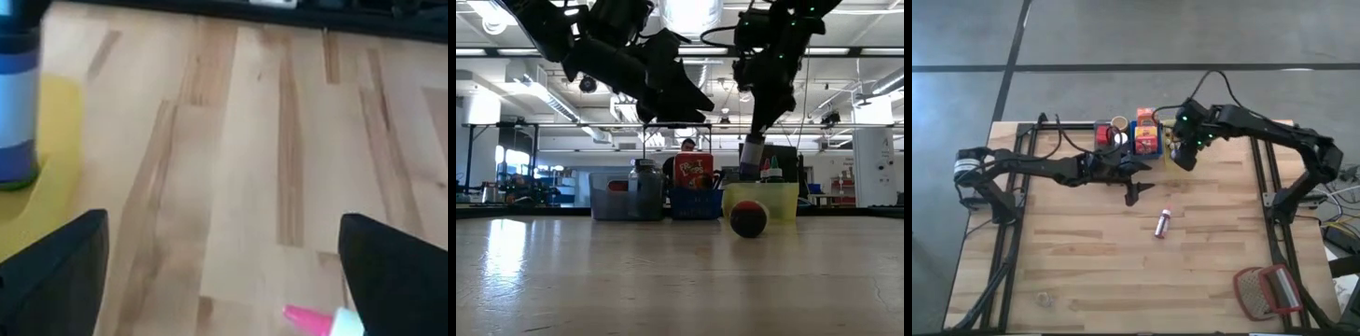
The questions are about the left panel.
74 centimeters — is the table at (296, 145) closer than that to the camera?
yes

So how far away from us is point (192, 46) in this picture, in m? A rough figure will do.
around 0.46 meters

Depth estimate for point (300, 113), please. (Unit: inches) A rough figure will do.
around 16 inches

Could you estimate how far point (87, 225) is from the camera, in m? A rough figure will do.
around 0.10 meters

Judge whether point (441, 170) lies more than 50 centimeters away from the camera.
no

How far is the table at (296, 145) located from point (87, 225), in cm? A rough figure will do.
around 30 centimeters

